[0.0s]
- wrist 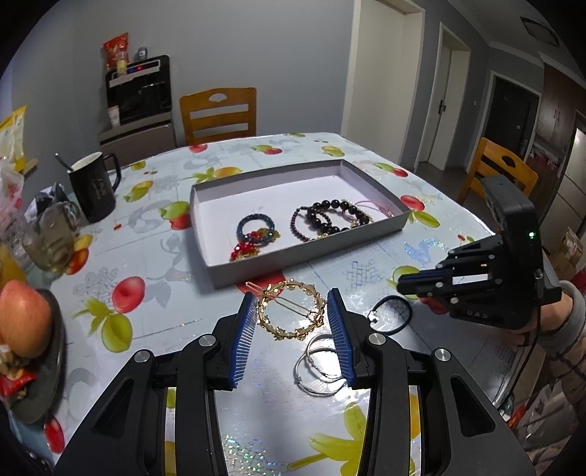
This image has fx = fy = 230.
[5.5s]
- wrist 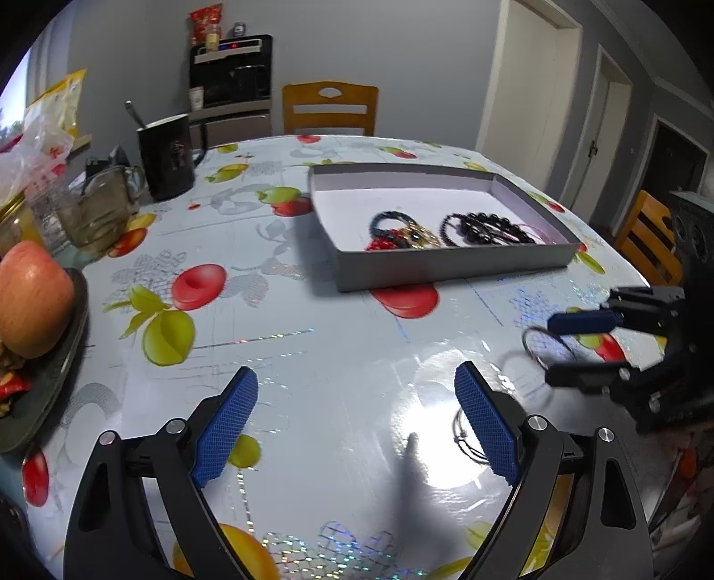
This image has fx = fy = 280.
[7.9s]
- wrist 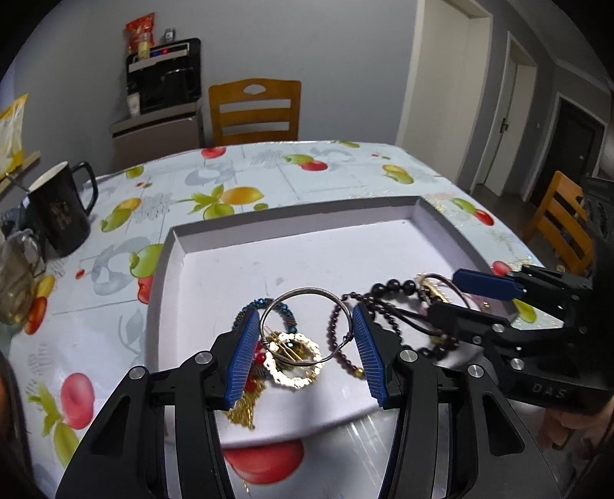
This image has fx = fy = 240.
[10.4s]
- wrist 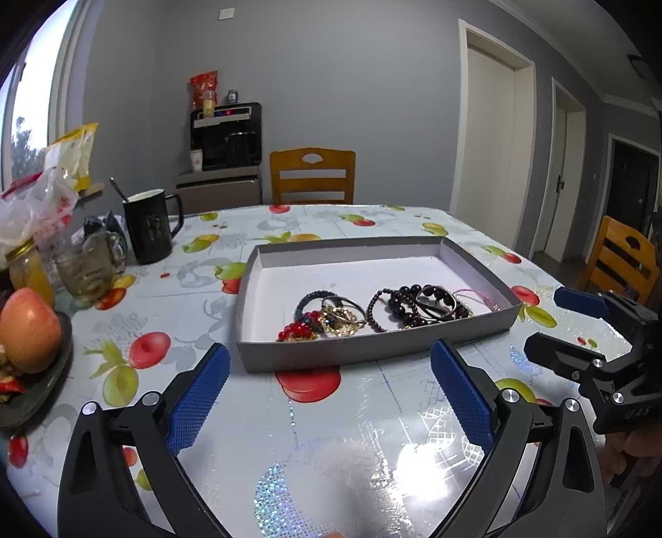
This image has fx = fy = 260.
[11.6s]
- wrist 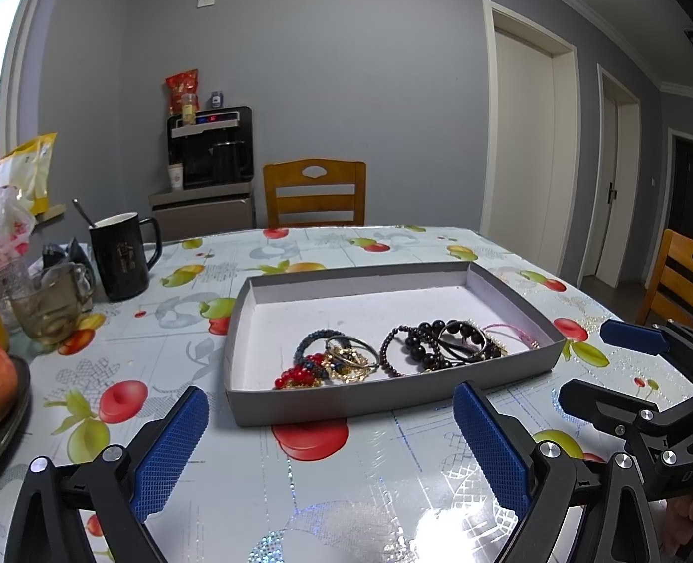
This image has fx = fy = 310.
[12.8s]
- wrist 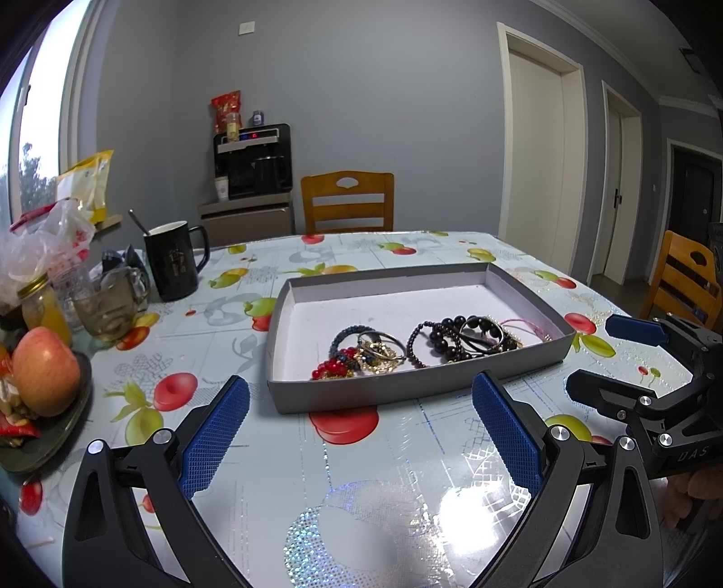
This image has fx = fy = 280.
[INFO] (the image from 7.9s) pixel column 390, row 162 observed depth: 45.8 cm
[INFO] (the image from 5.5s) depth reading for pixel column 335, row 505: 10.0 cm
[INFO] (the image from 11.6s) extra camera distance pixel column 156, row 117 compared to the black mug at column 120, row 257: 76.0 cm
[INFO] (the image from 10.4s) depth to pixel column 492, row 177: 171.0 cm
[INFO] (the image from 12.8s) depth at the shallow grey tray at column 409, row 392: 20.7 cm
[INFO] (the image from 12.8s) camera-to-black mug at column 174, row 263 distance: 35.7 cm
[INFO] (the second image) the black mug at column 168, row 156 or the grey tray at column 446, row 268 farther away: the black mug
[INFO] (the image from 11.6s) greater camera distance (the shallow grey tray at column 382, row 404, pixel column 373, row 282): pixel column 373, row 282
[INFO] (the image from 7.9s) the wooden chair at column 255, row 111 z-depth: 90.1 cm
